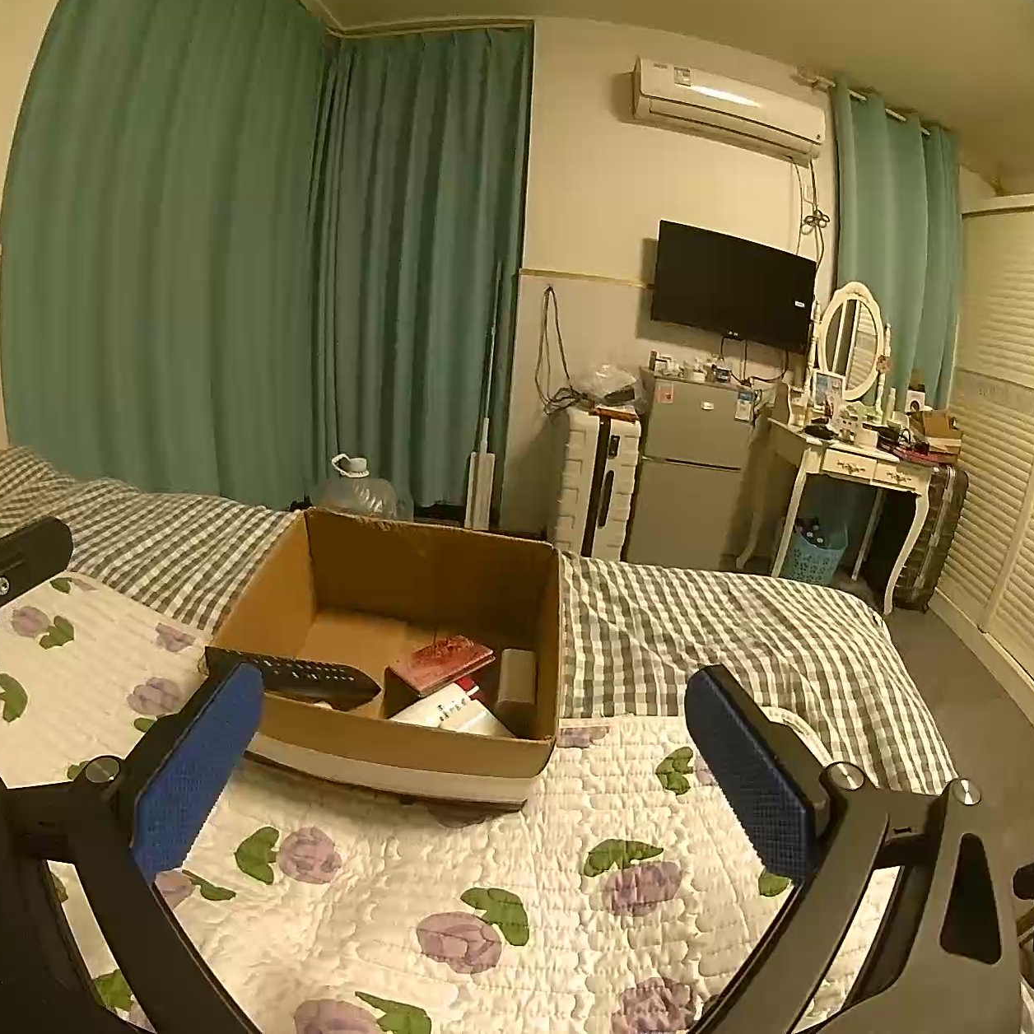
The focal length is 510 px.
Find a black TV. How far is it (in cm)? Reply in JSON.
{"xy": [725, 285], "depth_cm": 173.9}
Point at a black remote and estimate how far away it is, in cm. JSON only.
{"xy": [342, 686], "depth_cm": 33.9}
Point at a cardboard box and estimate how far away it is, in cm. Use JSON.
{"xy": [360, 593], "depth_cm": 44.8}
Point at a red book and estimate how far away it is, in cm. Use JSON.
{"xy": [446, 660], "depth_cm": 38.5}
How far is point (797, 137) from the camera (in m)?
1.36
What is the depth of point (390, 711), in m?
0.37
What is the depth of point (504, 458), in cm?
225.8
